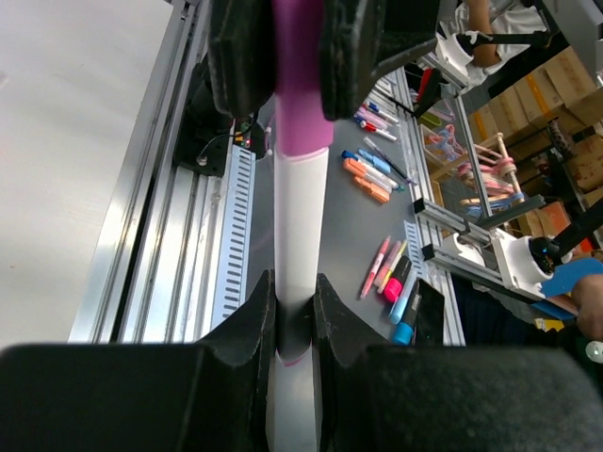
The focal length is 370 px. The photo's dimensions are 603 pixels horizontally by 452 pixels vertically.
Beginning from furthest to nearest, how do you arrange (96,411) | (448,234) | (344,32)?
(448,234)
(344,32)
(96,411)

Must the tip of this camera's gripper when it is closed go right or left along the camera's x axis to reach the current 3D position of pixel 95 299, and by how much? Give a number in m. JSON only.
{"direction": "left", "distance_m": 0.202}

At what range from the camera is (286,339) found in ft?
0.40

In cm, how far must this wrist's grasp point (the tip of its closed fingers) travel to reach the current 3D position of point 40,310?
30.0

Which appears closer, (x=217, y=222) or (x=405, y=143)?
(x=217, y=222)

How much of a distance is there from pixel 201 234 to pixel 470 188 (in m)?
2.12

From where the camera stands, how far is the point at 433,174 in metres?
2.48

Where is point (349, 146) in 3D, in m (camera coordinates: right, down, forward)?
(0.092, -0.166, 0.733)

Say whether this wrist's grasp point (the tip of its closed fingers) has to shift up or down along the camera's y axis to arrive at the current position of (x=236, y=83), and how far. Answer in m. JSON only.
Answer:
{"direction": "up", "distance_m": 0.043}

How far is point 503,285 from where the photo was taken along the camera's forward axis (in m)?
0.83

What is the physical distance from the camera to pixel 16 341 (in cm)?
30.9

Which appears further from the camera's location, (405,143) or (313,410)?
(405,143)

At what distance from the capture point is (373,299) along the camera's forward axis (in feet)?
1.93

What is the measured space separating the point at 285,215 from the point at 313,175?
13 millimetres

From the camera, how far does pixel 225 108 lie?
61mm

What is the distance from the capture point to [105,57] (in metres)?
0.48

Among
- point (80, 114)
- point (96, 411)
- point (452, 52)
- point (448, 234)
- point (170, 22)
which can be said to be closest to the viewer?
point (96, 411)

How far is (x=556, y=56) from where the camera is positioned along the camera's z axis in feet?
10.87

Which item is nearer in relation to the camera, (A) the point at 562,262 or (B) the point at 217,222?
(B) the point at 217,222

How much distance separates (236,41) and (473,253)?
2.912 ft

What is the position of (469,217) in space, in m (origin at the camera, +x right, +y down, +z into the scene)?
(0.934, -0.065, 2.048)

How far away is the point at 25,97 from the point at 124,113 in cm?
10.2

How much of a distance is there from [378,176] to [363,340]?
2.189 feet

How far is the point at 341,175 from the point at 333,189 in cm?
4.7

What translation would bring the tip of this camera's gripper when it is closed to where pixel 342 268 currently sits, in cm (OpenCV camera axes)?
(6.4, 4.2, 42.7)

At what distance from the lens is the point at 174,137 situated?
1.621 feet

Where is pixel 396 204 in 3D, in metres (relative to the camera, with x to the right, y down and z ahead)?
(0.189, -0.050, 0.745)
